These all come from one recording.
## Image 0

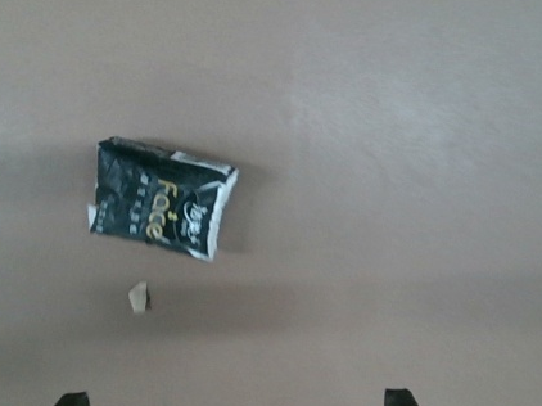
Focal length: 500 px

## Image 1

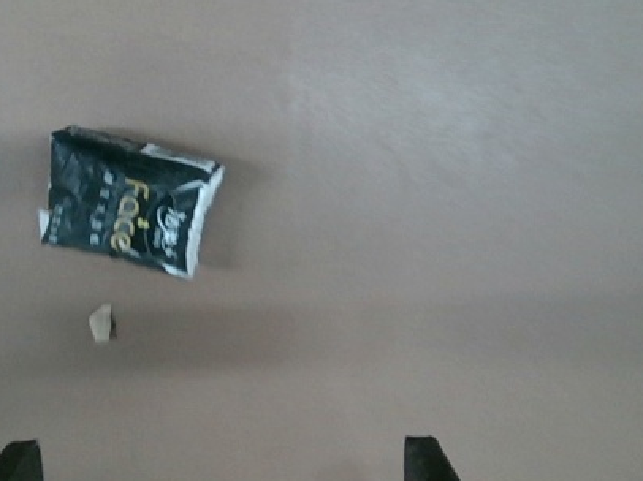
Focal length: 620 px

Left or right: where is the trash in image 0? Left.
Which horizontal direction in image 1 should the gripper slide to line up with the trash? Left.
